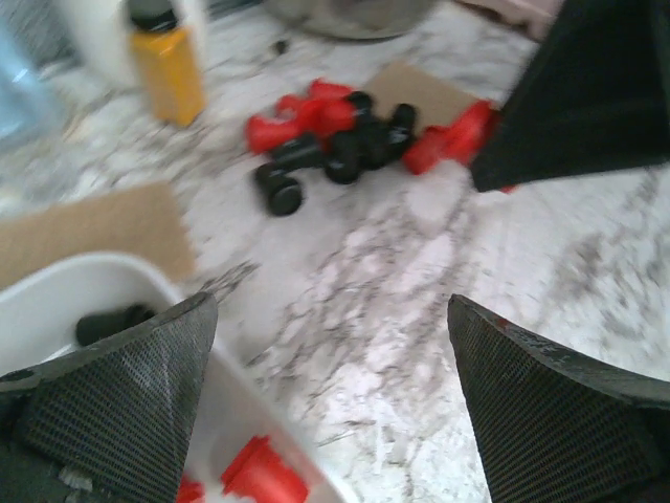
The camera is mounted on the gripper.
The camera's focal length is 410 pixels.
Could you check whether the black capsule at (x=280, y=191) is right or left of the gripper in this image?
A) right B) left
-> B
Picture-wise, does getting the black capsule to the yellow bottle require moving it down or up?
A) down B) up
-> B
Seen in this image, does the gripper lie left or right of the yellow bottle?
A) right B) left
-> A
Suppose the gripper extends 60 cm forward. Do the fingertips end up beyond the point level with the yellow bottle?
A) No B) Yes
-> B
